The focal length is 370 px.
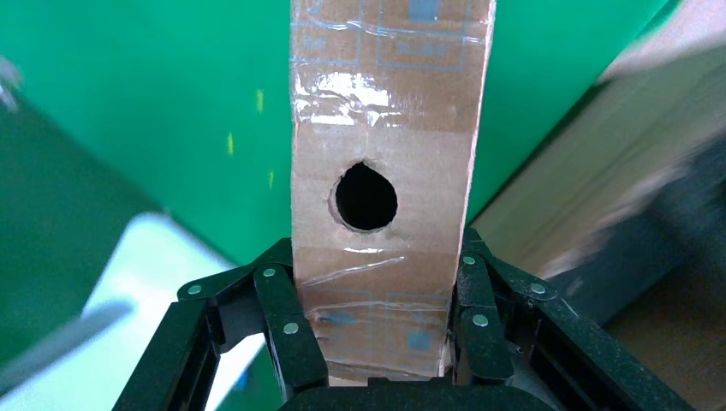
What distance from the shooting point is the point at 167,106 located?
1.428 feet

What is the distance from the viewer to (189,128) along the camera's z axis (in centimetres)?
44.0

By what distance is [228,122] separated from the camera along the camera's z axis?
1.396 ft

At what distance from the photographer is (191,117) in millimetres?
435
